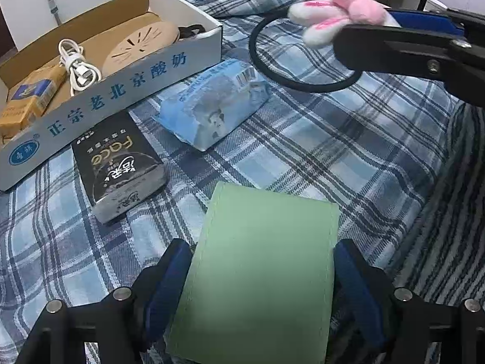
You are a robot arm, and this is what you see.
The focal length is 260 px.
The vector from the flat green cloth at (263, 269) to the black tissue pack at (121, 161) has a length of 9.6 cm.
In this image, the depth of the flat green cloth at (263, 269) is roughly 11.2 cm.
The real-world width of the blue tissue pack at (213, 107) is close to 4.2 cm.
